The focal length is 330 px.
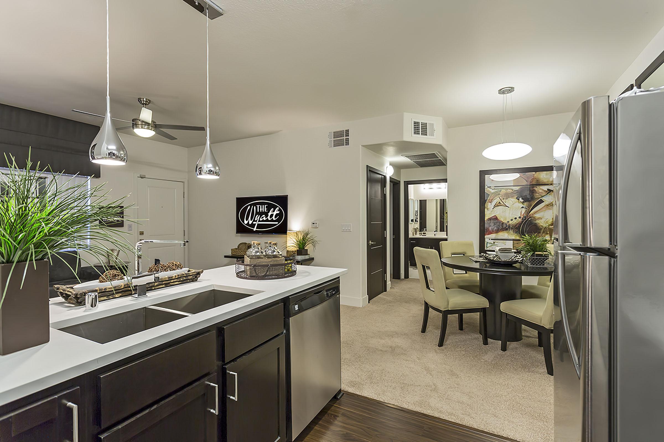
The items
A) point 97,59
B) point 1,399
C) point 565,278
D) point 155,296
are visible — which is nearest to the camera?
point 1,399

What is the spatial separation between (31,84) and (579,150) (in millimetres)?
4933

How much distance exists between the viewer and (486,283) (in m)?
3.56

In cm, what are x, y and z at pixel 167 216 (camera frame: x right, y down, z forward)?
(-317, -8, 632)

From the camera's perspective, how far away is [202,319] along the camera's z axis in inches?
51.1

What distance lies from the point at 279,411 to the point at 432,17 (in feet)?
9.15

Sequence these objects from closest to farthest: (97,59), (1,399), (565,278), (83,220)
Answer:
(1,399) → (83,220) → (565,278) → (97,59)

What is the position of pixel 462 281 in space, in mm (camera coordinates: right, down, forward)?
(1619, 755, 4082)

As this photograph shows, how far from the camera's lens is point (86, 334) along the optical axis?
52.9 inches

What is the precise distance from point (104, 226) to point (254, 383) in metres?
0.96

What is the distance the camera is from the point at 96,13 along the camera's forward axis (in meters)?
2.34

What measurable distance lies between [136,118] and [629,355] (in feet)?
14.4

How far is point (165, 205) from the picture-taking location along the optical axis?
6.28 meters

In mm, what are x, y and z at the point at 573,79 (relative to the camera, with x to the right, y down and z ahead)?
(2559, -1501, 3475)

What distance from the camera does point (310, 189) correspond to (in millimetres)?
5359

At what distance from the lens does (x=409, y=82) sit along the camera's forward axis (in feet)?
11.6

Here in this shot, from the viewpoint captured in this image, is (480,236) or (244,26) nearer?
(244,26)

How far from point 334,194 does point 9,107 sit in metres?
4.39

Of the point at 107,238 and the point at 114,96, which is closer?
the point at 107,238

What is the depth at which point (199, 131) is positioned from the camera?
18.7 ft

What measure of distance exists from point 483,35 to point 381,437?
119 inches

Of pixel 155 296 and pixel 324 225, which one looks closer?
pixel 155 296

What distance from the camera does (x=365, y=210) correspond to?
16.7ft
